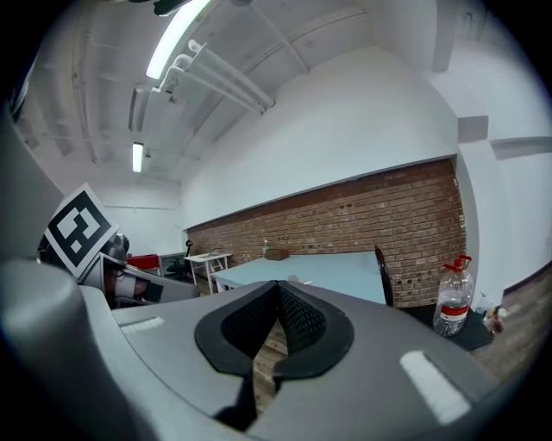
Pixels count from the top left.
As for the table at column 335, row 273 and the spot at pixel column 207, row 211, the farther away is the spot at pixel column 207, row 211.
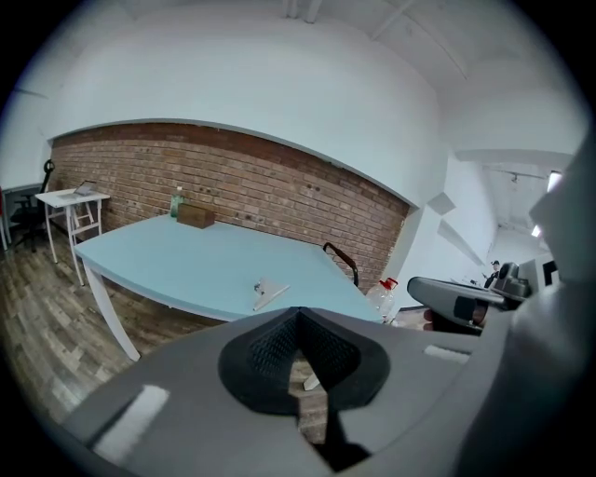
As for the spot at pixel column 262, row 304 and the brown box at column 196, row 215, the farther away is the brown box at column 196, row 215.
